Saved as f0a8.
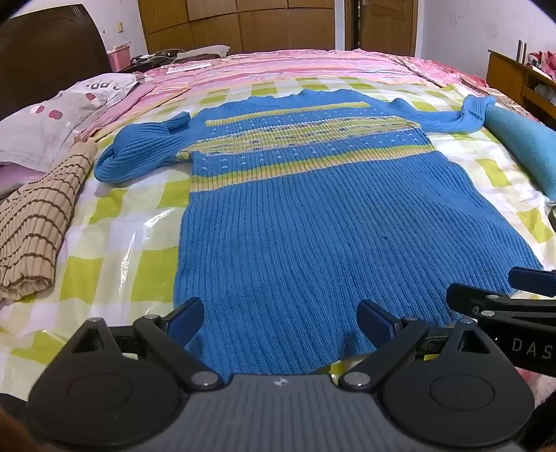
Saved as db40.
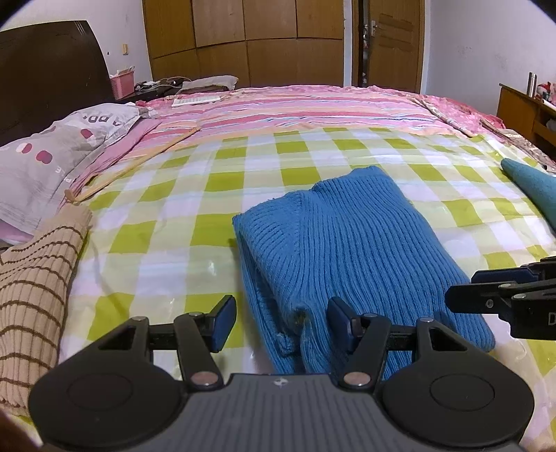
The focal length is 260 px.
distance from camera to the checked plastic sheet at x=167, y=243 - 27.2 cm.
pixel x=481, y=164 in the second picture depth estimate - 40.9 cm.
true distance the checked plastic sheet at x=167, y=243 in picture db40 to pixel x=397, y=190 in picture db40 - 26.7 cm.
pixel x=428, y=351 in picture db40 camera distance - 6.7 cm.
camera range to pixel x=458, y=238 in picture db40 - 26.1 cm.
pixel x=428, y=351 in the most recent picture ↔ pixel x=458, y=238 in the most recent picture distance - 26.0 cm.
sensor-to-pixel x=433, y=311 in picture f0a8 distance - 16.2 cm.
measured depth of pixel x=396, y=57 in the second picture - 206.4 cm.
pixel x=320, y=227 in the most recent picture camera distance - 22.0 cm.
